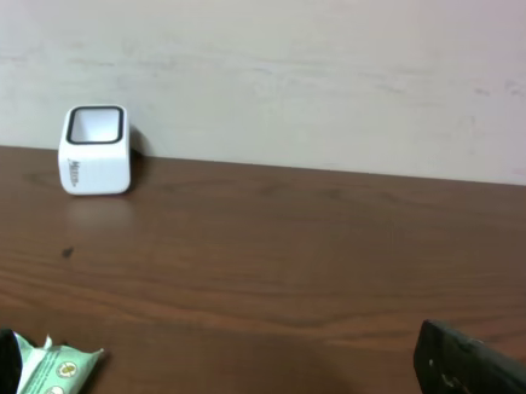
**Question:** Camera-to-green packet range? No need to be exact.
**Answer:** 25 cm

**Question:** How wide is the white barcode scanner, so I know how far to open the claw? No need to be exact.
**Answer:** 9 cm

**Question:** What's the camera's distance to the white barcode scanner? No need to be exact.
**Answer:** 49 cm

